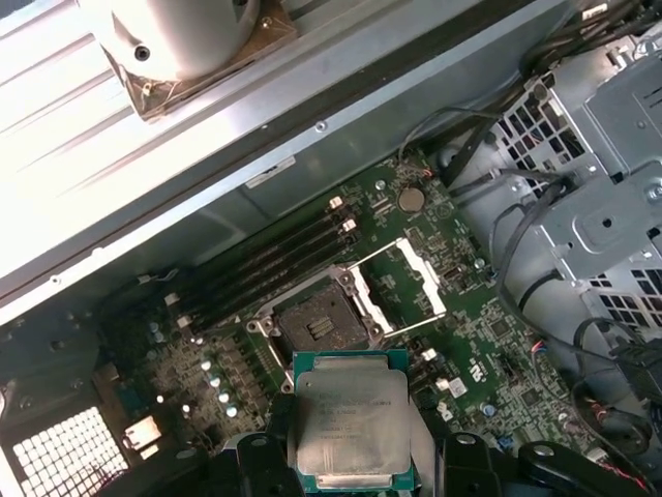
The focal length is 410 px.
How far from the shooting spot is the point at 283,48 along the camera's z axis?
36.7 cm

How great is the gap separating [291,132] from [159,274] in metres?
0.177

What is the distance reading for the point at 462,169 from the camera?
344 mm

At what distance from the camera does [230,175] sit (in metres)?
0.184

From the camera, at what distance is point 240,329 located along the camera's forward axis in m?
0.328

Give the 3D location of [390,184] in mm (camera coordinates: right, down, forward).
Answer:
(50, -55, 334)

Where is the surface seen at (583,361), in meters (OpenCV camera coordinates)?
(0.196, 0.083, 0.312)

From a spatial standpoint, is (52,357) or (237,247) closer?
(52,357)

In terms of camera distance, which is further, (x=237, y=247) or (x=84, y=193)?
(x=84, y=193)

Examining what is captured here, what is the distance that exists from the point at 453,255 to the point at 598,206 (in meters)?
0.108

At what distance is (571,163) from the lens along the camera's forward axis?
275mm

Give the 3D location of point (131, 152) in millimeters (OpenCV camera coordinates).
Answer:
(-176, -90, 364)

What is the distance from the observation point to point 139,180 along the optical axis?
362 mm

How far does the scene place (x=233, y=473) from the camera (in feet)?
0.342

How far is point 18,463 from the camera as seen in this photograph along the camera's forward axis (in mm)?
213

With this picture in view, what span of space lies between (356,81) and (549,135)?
6.65 inches

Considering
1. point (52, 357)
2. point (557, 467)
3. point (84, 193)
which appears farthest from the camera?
point (84, 193)

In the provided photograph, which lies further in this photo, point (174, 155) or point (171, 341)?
point (174, 155)

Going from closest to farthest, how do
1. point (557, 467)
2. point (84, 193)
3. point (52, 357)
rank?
point (557, 467) → point (52, 357) → point (84, 193)

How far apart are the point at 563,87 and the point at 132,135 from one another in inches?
13.43

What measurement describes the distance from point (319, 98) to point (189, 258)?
18.4cm

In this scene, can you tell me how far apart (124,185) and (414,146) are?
0.254 metres

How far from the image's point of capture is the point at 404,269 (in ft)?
1.075
